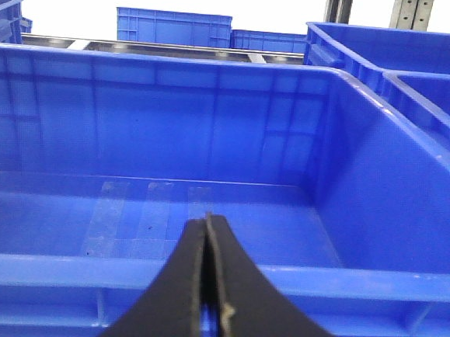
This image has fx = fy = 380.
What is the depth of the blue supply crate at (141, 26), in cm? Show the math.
Actual size ≈ 42.2 cm
Opposite edges: (118, 23), (229, 32)
Apparent size = √((229 - 118)² + (32 - 23)²) = 111 px
Distance from the camera = focal length · actual size / apparent size = 380 · 42.2 / 111 = 144.5 cm
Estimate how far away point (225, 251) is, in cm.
9.0
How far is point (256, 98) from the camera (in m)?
0.443
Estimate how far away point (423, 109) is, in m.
0.350
